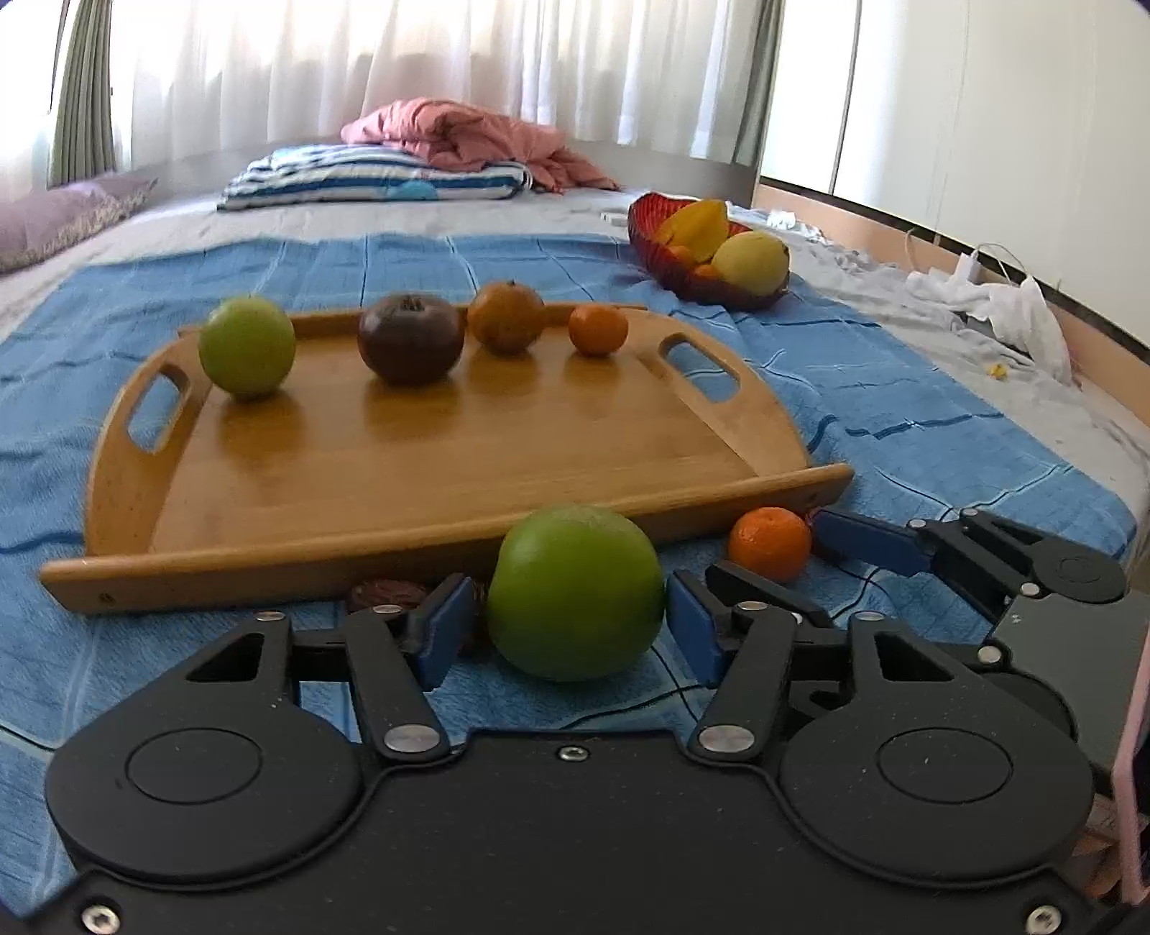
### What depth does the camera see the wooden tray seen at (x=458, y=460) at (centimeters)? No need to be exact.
~26 cm

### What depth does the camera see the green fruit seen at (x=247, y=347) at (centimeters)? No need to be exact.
~25 cm

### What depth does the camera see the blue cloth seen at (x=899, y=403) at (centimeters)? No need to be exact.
~41 cm

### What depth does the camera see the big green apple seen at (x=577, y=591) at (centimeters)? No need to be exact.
~15 cm

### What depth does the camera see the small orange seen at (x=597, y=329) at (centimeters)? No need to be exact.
~36 cm

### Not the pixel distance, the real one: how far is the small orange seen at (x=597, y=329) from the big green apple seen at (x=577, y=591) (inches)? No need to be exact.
~10 in

